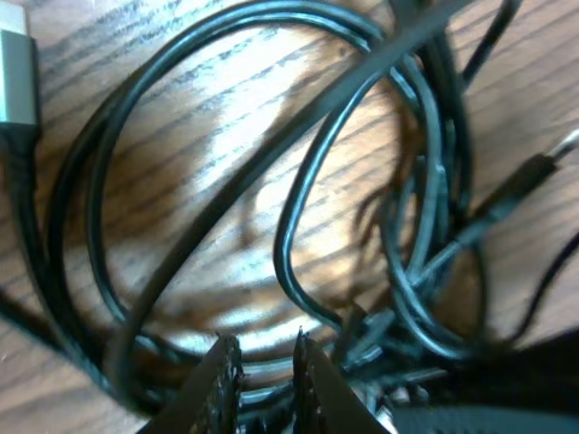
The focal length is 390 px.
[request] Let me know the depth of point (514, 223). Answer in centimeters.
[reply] Looks like 16.2 centimeters.
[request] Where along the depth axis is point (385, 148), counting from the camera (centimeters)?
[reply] It's about 13.1 centimeters away.
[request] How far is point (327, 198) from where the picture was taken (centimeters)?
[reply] Point (327, 198) sits about 12.9 centimeters away.
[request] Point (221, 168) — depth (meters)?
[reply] The camera is 0.114 meters from point (221, 168).
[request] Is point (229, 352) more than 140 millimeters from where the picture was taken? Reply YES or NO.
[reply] NO
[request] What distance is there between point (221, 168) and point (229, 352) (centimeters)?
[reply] Around 5.3 centimeters.
